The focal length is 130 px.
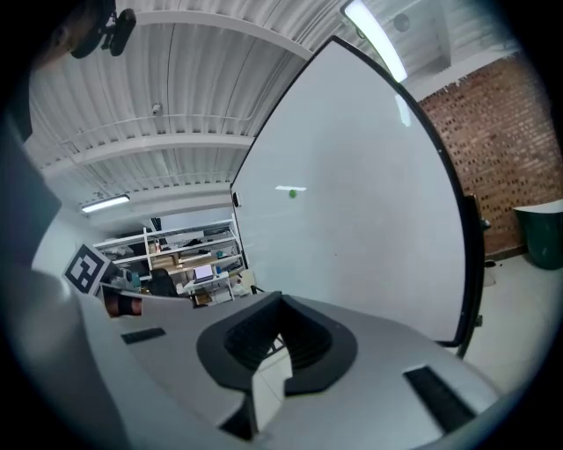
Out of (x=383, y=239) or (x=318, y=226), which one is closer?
(x=383, y=239)

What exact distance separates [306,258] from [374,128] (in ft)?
1.445

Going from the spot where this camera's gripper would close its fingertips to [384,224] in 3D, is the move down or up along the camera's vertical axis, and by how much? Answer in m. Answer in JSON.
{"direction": "up", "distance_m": 0.051}

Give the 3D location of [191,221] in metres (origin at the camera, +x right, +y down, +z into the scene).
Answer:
(-2.763, -0.077, 3.599)

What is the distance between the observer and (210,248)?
270.0cm

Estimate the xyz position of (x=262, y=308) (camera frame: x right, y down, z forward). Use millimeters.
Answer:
(-14, 59, 83)

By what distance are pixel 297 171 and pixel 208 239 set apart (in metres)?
2.980

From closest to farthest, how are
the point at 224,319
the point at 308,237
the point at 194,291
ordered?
the point at 224,319 → the point at 308,237 → the point at 194,291

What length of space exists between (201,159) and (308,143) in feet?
8.439

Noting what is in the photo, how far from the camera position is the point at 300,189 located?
0.448 meters

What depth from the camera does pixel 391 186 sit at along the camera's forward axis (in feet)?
0.747

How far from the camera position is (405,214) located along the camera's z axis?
0.699 feet

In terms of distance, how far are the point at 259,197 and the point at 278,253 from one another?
31.8cm

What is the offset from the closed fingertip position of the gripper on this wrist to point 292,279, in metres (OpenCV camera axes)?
(0.053, 0.195, 0.461)

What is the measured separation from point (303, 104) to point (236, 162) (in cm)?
261.8

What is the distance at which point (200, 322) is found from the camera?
5.7 centimetres

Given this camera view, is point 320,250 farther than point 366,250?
Yes

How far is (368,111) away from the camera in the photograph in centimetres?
22.1

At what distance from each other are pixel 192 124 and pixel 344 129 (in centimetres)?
213.5

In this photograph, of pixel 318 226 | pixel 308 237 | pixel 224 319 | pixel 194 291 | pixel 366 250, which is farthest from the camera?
pixel 194 291

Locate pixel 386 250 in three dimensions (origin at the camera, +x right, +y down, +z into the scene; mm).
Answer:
(236, 60, 253)

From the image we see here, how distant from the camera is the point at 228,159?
243.3 cm

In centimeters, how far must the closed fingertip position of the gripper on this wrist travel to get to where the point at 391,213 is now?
28.2

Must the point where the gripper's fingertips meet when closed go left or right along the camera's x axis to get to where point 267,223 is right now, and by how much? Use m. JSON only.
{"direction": "left", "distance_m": 0.066}

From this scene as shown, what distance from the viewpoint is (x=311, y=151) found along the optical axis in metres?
0.380

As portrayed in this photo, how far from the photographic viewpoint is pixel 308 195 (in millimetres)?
424

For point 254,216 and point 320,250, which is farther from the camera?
point 254,216
